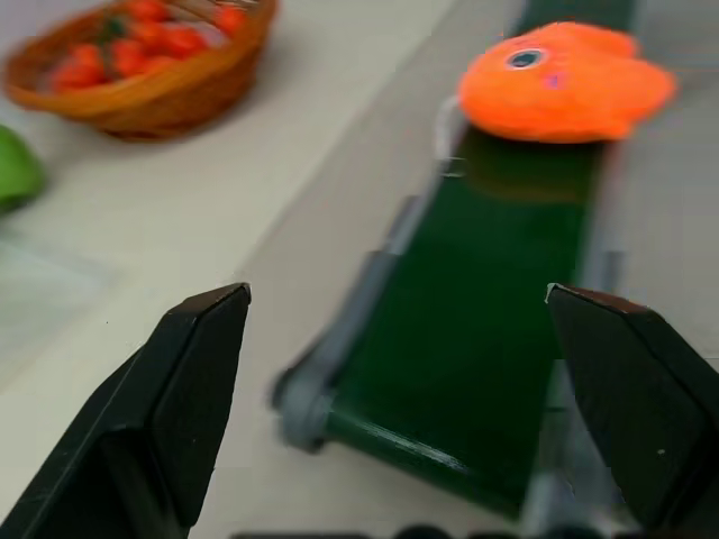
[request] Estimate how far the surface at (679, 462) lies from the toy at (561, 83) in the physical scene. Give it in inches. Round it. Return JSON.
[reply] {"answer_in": 8}
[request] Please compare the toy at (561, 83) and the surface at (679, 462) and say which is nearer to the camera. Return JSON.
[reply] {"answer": "surface at (679, 462)"}
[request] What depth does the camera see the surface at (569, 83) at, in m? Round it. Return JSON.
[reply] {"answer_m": 0.22}
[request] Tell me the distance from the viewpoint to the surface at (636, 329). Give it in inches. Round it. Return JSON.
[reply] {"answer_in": 3}
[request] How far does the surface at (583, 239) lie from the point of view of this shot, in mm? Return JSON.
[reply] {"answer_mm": 191}
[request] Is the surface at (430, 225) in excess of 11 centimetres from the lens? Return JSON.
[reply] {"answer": true}
